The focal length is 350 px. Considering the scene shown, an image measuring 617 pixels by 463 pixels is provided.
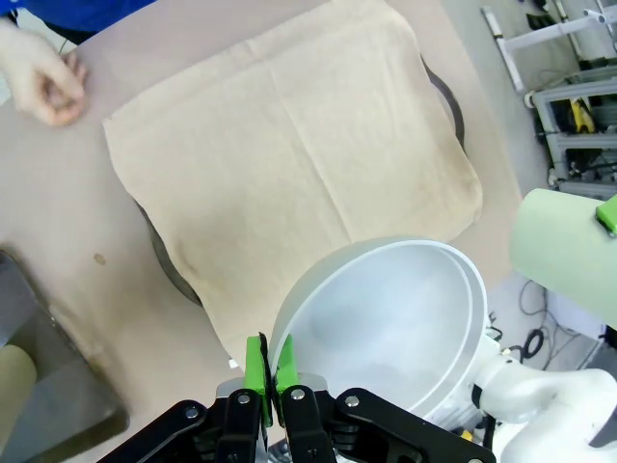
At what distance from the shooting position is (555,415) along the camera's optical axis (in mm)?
370

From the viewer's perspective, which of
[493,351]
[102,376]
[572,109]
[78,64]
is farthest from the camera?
[572,109]

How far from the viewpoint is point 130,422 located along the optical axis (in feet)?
1.313

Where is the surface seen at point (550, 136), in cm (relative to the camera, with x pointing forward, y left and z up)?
(151.3, -136.5, 55.5)

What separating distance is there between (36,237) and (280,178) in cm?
30.6

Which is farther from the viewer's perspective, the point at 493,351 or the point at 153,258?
the point at 493,351

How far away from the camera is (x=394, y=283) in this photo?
16.2 centimetres

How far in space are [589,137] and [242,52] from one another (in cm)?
180.1

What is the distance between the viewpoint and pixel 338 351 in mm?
169

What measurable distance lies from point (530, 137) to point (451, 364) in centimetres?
195.9

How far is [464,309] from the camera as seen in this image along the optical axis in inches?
6.31

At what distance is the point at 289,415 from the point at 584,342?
3286mm

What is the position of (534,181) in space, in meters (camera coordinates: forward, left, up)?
(1.641, -1.308, 0.316)

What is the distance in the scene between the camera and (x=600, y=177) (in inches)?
55.72

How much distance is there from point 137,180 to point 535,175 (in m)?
1.996

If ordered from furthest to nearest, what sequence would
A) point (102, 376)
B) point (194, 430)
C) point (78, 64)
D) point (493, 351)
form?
point (493, 351) → point (102, 376) → point (78, 64) → point (194, 430)

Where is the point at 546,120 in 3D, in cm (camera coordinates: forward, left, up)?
(149.0, -132.5, 63.8)

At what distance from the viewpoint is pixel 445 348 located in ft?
0.555

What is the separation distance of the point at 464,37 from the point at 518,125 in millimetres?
554

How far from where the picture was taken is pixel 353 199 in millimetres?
424

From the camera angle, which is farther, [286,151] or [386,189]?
[386,189]

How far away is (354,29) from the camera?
384 millimetres

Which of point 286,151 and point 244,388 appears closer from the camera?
point 244,388
